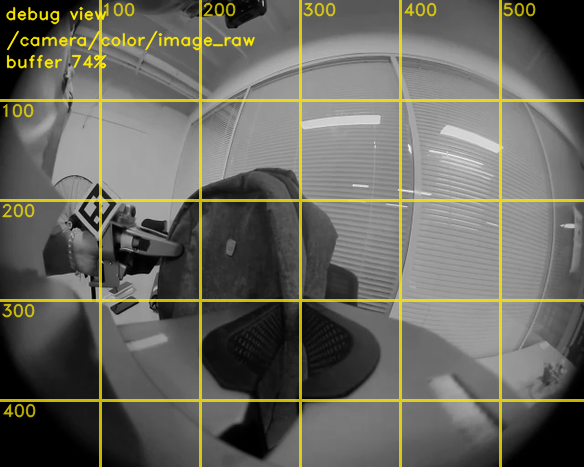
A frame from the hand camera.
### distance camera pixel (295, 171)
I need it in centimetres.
63.6 centimeters

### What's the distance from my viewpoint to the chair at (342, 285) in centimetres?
38.6 centimeters

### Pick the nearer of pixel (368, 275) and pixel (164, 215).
pixel (368, 275)

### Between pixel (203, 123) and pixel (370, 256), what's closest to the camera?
pixel (370, 256)

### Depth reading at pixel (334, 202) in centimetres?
55.3 centimeters

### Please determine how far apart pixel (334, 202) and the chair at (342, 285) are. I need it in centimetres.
33.3 centimeters

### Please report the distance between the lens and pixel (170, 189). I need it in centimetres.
137.9 centimeters

